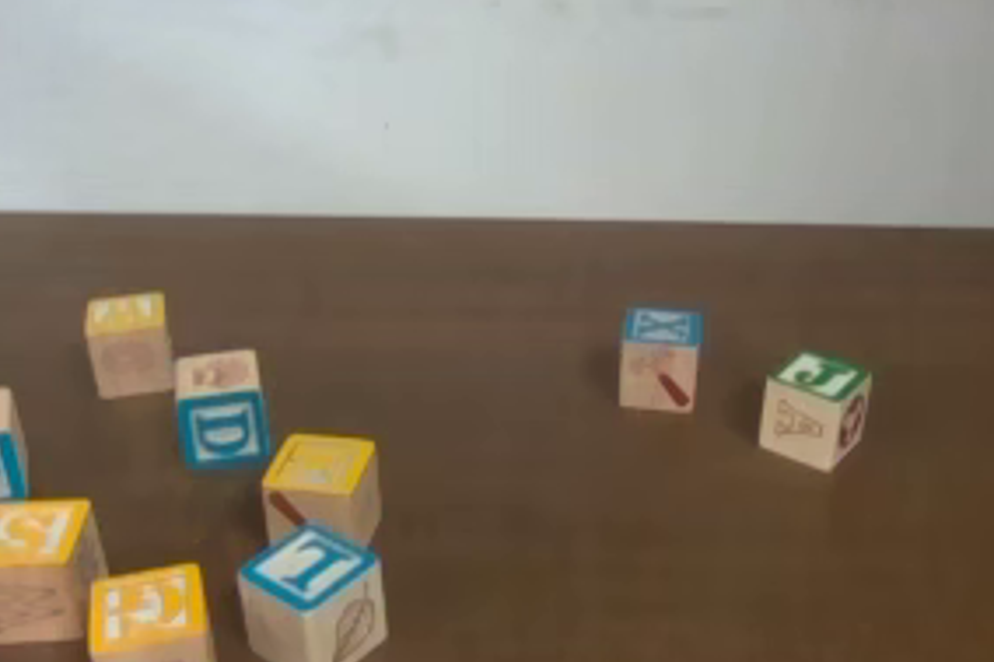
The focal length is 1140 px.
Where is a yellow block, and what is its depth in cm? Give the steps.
Pixel: (148, 604)
Edges: (92, 620), (202, 598)
Size in pixels = sqrt((202 - 92)^2 + (620 - 598)^2) = 112 px
True size: about 2.9 cm
Distance from the camera = focal length * true size / size in pixels = 1140 * 2.9 / 112 = 29.5 cm
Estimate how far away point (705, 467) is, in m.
0.429
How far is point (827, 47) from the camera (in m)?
0.589
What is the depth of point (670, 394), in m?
0.462
